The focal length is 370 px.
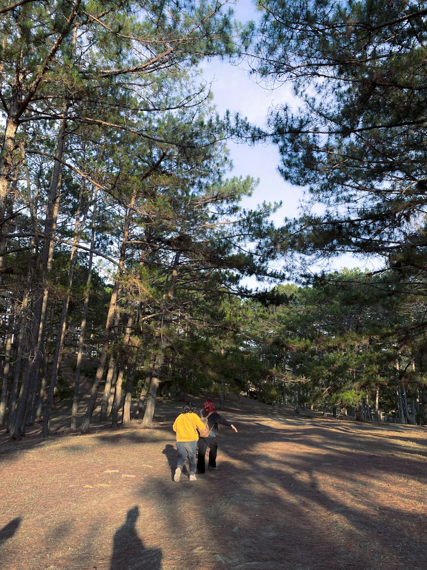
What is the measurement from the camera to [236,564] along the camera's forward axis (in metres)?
3.51

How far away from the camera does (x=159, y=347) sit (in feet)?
45.8

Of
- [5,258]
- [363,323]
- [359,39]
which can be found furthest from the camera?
[363,323]

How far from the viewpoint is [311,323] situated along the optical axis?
27203 millimetres

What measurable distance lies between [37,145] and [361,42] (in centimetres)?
1277

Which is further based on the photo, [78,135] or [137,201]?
[137,201]

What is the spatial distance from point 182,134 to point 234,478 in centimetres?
786

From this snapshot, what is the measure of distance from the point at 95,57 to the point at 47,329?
18092mm

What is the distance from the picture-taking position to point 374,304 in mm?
11164

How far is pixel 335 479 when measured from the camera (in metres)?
6.74

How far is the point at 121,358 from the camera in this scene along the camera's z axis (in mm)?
14133

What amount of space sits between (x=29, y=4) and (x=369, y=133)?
7.10 metres

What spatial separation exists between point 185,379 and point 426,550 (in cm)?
1328

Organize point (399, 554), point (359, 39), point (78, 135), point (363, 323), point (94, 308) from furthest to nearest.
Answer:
1. point (94, 308)
2. point (363, 323)
3. point (78, 135)
4. point (359, 39)
5. point (399, 554)

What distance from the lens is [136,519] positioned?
16.3 ft

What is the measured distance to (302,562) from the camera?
3549 millimetres

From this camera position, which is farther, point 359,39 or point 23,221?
point 23,221

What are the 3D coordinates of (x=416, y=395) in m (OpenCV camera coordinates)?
(14.07, 7.63, 25.64)

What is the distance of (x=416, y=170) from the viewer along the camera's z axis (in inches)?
322

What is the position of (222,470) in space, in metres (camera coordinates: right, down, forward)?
(0.19, 3.95, 7.89)

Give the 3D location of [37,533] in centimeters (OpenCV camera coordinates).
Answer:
(-214, 302, 449)

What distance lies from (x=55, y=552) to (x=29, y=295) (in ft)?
18.1
